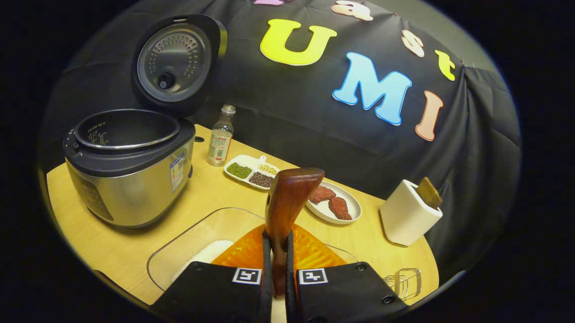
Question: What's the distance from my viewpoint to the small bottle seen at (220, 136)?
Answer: Approximately 42.2 cm

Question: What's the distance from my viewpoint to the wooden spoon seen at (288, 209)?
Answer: Approximately 9.9 cm

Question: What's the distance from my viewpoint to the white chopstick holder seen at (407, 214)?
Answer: Approximately 34.0 cm

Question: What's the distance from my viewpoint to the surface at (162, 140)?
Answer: Approximately 17.5 cm

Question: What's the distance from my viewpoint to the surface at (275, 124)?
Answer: Approximately 73.7 cm

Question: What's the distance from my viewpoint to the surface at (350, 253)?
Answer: Approximately 29.5 cm

